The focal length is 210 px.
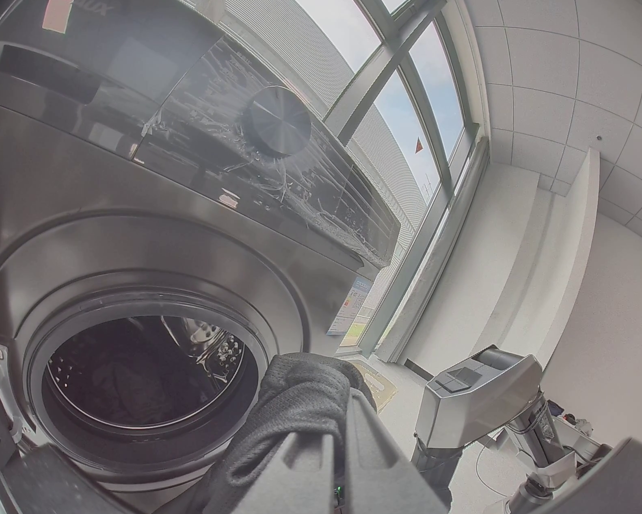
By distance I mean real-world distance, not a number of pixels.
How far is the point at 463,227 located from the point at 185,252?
2.620 meters

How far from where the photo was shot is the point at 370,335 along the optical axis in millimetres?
1973

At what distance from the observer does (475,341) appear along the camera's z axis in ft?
5.890

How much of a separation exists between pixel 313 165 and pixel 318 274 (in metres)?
0.133

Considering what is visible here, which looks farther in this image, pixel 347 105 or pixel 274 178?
pixel 347 105

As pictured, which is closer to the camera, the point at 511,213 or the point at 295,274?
the point at 295,274

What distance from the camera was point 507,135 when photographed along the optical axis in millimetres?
1689

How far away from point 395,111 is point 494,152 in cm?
196.2

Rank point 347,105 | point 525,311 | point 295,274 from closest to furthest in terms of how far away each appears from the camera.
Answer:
point 295,274 < point 347,105 < point 525,311

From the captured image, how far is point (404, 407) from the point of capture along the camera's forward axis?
4.100 ft

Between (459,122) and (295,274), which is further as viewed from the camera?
(459,122)

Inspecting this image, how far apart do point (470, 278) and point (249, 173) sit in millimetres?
2462

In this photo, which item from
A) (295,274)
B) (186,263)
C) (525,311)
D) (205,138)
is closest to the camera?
(205,138)

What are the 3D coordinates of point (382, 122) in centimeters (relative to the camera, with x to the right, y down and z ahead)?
(35.3, -80.6, 112.0)

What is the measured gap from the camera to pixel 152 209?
0.430ft

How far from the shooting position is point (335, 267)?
11.29 inches

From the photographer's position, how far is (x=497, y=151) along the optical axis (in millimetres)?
1984

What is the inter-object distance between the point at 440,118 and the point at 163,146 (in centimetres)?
214.1

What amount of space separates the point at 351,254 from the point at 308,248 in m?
0.079

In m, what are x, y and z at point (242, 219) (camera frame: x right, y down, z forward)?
(-0.069, -0.034, 0.180)

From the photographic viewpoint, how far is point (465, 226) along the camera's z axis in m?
2.090

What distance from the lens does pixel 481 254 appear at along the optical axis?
1946mm

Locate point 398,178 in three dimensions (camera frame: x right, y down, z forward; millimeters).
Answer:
(557, -582, 1448)
